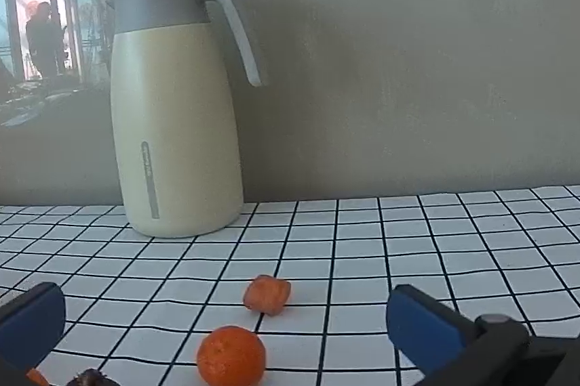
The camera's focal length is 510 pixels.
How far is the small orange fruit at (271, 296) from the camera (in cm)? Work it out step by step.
Actual span: about 3.1 cm
Opposite edges: (246, 288), (287, 301)
Apparent span = sqrt((287 - 246)^2 + (301 - 288)^2) = 43 px
Distance = focal length * actual span / apparent span = 510 * 3.1 / 43 = 36.8 cm
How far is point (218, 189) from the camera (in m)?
0.518
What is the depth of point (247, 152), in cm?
62.0
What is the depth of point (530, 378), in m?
0.074
